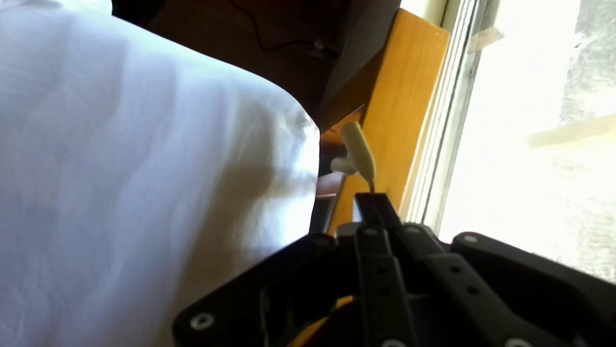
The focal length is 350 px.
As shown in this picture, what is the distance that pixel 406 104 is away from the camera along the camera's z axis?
0.358 m

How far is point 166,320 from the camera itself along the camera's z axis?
0.382 metres

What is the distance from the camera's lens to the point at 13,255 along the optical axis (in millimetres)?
351

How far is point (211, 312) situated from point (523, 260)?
9.4 centimetres

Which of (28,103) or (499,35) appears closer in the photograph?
(28,103)

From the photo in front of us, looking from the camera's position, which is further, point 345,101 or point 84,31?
point 345,101

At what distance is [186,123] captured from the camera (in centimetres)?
40.8

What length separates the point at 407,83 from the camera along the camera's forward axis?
0.359 meters

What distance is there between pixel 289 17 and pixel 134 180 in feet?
3.713

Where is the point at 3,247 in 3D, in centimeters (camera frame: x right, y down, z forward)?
(-30.3, 7.2, 34.9)

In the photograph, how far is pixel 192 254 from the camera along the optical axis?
0.394 metres

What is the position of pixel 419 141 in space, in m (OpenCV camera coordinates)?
(0.111, -0.035, 0.360)

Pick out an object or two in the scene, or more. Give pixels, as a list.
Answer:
- hair-thin cord (372,187)

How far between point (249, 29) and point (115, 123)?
1.030m

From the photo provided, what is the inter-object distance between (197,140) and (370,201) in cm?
30.0

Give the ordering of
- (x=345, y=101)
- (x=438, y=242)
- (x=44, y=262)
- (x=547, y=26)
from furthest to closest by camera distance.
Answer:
(x=547, y=26) → (x=345, y=101) → (x=44, y=262) → (x=438, y=242)

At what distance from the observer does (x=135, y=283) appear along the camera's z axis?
0.376 meters

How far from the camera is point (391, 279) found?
9.5 centimetres
